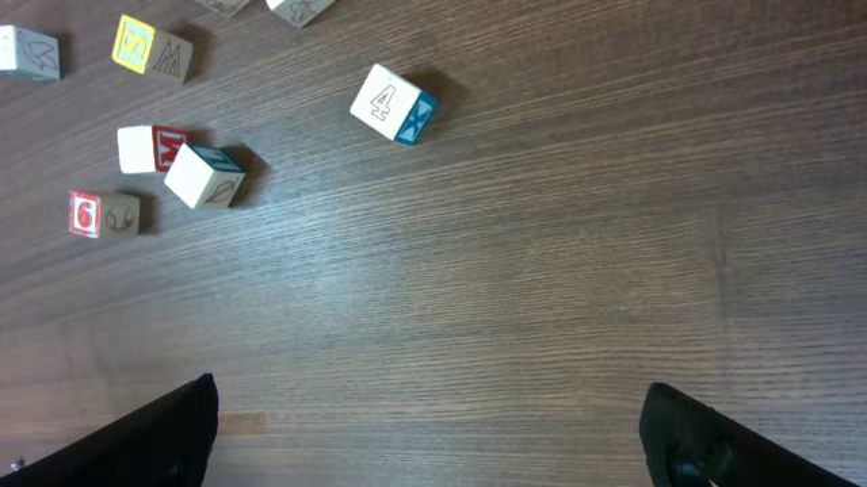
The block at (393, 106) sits 171 mm from the gripper's fingertips.
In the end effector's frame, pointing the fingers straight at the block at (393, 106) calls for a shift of 20 mm left and 41 mm up.
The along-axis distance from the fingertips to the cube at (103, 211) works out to 208 mm.
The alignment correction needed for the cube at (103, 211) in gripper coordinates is 226 mm left and 34 mm down.
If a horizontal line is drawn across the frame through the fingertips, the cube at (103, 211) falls above it.
